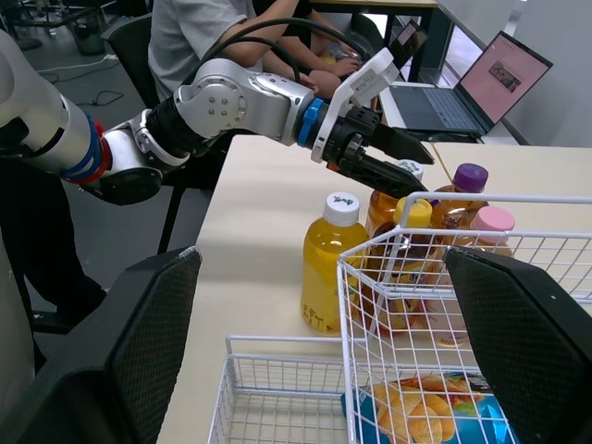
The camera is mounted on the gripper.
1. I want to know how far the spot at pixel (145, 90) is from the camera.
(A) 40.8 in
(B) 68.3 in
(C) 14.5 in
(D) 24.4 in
A
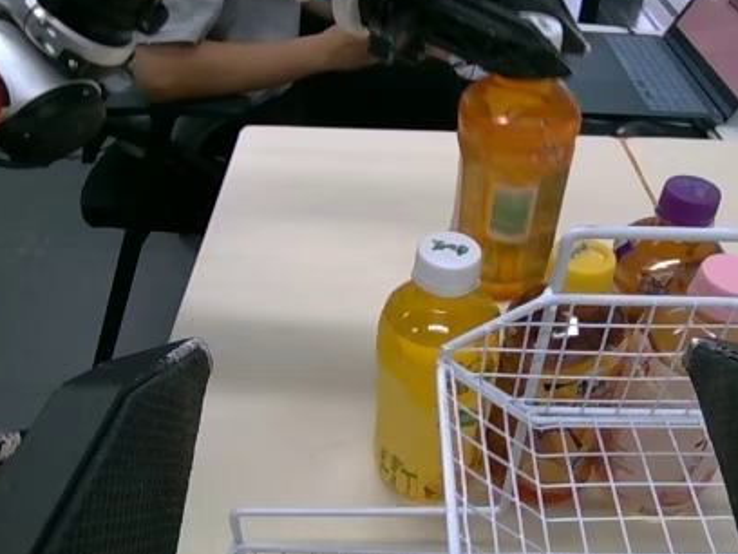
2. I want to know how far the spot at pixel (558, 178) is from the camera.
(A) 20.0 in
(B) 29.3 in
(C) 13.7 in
C
